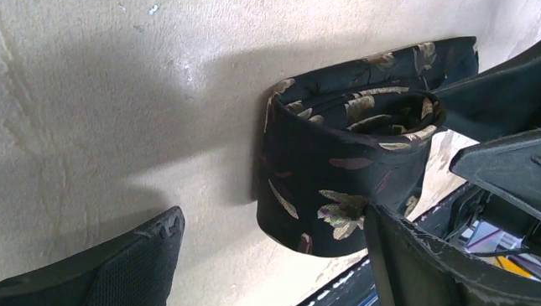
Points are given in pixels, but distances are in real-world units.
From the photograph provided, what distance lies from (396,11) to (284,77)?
86mm

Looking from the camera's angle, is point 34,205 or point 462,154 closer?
point 34,205

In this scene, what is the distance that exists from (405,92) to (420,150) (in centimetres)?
5.0

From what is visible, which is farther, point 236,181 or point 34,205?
point 236,181

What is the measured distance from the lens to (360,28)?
0.19 m

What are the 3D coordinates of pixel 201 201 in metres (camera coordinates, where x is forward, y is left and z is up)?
(0.167, 0.031, -0.022)

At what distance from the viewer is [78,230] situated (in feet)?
0.45

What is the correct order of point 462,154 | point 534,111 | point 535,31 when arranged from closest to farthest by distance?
1. point 462,154
2. point 534,111
3. point 535,31

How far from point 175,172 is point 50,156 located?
0.04 metres

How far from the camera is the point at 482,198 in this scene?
18.15 inches

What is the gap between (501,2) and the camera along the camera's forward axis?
0.28 m

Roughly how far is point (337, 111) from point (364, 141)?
40 mm

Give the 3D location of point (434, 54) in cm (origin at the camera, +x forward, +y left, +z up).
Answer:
(23.3, -11.1, 6.7)

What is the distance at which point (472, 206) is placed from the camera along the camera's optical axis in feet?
1.46

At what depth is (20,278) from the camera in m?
0.08

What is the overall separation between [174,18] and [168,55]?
13 millimetres

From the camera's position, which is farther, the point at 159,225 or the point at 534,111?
the point at 534,111

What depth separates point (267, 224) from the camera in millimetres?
169

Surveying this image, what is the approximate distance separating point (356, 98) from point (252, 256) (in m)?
0.11

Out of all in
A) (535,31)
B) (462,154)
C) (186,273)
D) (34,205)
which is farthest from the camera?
(535,31)

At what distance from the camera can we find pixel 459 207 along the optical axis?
417mm

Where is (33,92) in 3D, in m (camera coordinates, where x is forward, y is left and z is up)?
(0.109, 0.068, 0.017)

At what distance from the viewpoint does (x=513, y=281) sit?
0.232 feet
